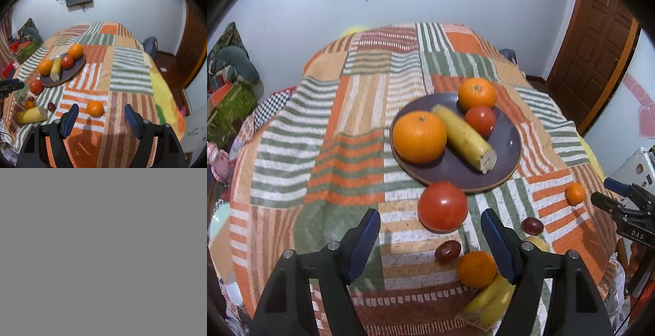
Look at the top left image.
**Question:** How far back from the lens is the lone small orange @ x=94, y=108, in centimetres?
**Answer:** 14.9 cm

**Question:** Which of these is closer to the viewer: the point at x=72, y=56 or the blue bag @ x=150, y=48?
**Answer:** the point at x=72, y=56

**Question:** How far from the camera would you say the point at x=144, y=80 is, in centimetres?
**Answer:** 21.6 cm

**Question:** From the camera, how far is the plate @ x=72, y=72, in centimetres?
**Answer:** 23.0 cm

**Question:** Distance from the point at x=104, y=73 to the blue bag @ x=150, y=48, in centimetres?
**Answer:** 125.5 cm

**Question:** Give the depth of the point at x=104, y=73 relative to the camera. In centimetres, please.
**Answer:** 23.5 cm

